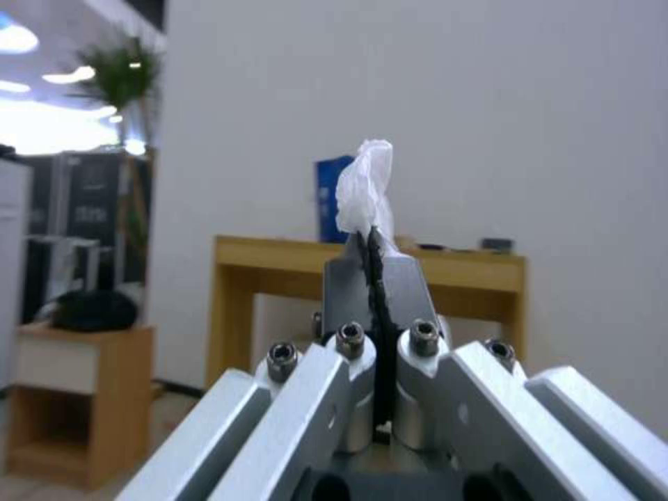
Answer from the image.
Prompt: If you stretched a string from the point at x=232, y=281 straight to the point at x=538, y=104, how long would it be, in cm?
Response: About 164.6 cm, straight-line.

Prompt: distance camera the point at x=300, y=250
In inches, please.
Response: Around 59.2 in.

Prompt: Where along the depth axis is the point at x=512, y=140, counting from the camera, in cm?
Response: Depth: 163.9 cm.

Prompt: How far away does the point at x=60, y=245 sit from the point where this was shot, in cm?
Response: 234.7 cm or so.

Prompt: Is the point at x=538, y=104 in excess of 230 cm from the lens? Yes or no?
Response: no

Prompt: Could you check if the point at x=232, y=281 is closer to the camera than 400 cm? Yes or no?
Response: yes

